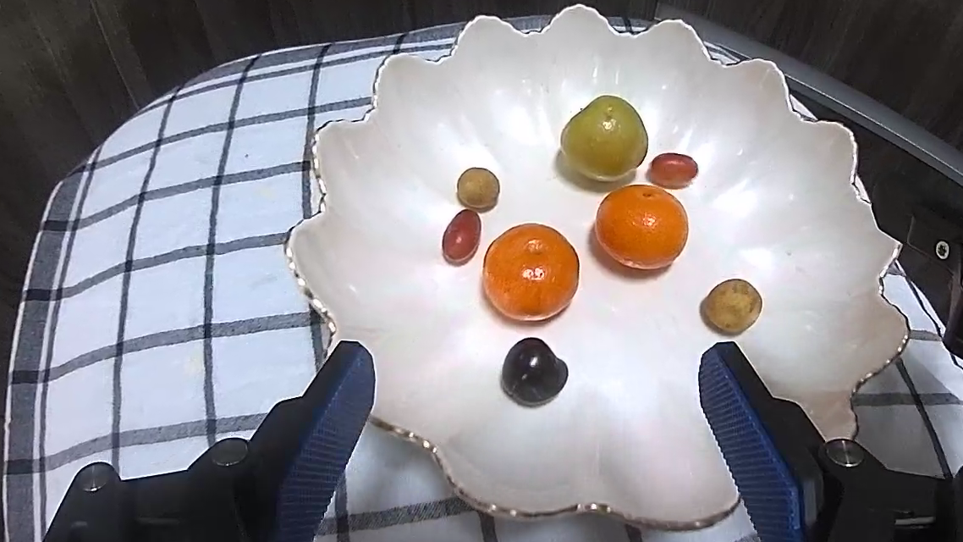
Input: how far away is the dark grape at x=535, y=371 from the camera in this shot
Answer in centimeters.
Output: around 20.5 cm
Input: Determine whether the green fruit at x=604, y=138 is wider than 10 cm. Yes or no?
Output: no
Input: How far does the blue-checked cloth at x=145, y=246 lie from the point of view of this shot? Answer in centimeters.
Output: around 24.9 cm
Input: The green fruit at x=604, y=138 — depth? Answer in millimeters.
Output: around 270 mm
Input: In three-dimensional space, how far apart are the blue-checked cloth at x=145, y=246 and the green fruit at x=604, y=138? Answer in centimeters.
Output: around 27.9 cm
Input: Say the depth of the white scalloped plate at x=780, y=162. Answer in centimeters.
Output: around 28.1 cm
